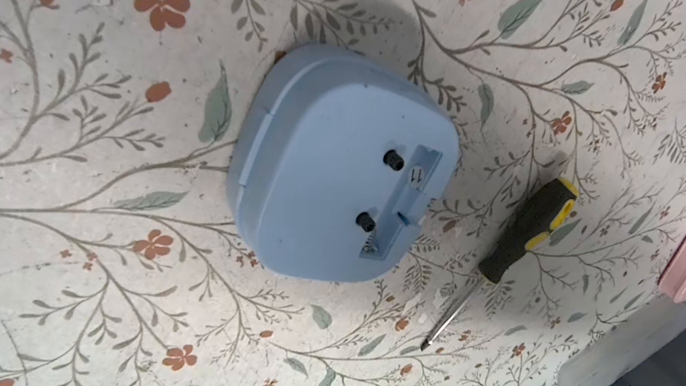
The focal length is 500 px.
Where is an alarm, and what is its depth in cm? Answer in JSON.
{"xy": [336, 175], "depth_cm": 20.0}
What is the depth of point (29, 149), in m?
0.175
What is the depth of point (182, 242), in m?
0.227
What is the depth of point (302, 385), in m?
0.336
